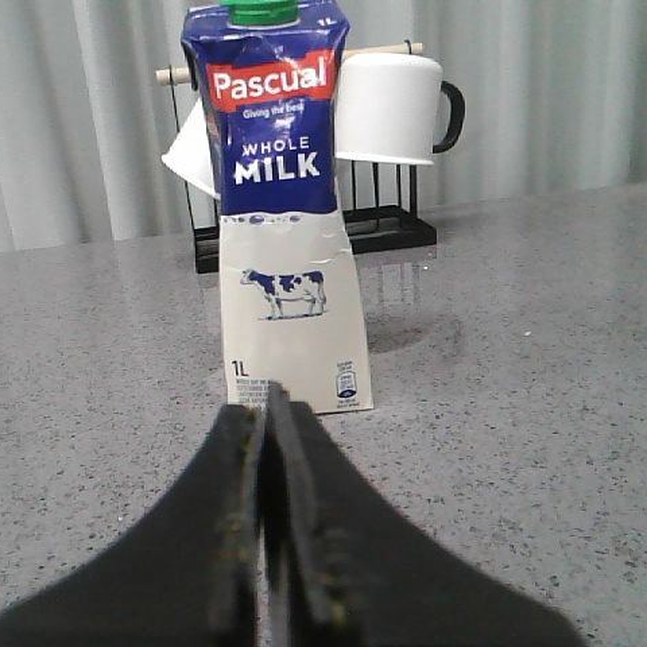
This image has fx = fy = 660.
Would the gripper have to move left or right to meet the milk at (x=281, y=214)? right
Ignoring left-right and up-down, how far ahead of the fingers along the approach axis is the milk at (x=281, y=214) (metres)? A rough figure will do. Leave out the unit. 0.19
